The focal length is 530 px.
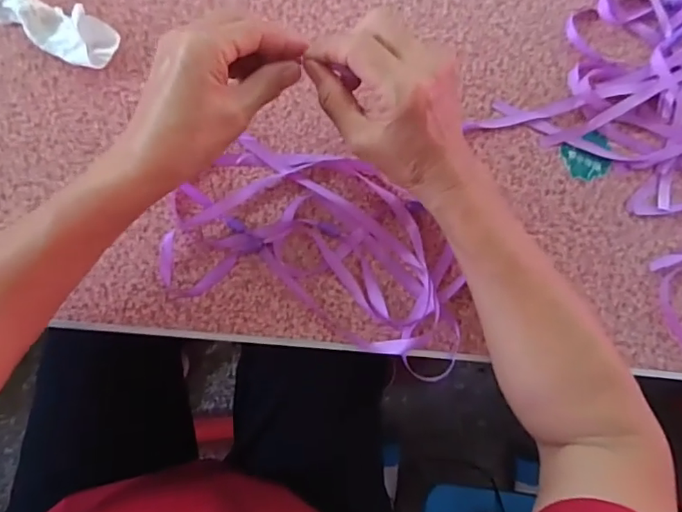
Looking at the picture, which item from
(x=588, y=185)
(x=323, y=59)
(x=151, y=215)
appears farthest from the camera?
(x=588, y=185)

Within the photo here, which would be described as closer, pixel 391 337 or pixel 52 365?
pixel 391 337

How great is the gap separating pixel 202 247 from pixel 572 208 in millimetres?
303

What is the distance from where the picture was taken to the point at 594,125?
453mm

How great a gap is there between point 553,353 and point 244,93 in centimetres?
26.8

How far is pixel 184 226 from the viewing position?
0.409 meters

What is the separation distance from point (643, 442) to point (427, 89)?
271mm

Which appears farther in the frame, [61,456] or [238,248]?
[61,456]

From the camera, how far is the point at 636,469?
1.153 ft

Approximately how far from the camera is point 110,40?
1.336ft

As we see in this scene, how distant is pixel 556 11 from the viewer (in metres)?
0.474

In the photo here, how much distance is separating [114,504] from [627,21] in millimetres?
558

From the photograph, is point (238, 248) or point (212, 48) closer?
point (212, 48)

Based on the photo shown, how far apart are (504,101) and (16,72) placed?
0.398 metres

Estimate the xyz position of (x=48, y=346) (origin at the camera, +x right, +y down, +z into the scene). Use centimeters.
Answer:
(-29.7, 9.2, 52.8)

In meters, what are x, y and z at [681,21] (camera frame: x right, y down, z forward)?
(0.296, -0.204, 0.476)

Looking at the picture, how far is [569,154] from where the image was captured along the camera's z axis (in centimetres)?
45.5

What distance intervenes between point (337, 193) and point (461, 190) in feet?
0.356

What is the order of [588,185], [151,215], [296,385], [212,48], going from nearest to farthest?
[212,48]
[151,215]
[588,185]
[296,385]

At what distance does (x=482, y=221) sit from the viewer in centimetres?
36.3

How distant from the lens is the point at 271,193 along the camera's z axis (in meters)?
0.422

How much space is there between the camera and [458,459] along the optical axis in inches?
42.11

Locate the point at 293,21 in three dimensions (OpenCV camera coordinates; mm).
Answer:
(-40, -197, 445)
